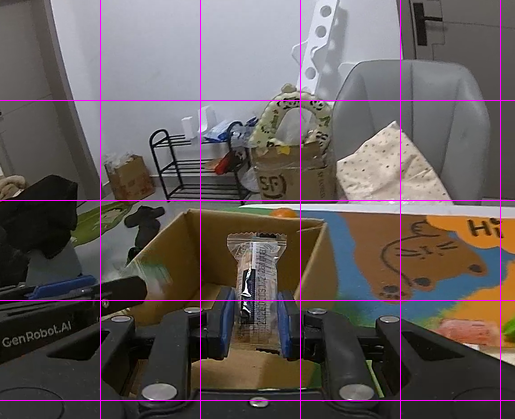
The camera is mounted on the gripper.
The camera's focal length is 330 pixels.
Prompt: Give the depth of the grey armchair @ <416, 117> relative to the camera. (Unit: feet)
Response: 3.0 feet

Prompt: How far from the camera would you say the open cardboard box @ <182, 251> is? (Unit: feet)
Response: 1.2 feet

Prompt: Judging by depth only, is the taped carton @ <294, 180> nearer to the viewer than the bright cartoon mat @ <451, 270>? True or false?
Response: False

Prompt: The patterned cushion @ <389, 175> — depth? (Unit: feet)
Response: 2.9 feet

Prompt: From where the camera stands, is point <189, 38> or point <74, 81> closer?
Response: Point <189, 38>

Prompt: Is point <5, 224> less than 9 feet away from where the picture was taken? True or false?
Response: True

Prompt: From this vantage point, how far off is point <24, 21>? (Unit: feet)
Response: 6.2 feet

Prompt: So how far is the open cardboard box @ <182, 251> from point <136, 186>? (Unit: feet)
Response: 7.6 feet

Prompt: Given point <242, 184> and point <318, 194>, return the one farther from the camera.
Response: Point <242, 184>

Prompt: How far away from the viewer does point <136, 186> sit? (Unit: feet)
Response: 8.1 feet

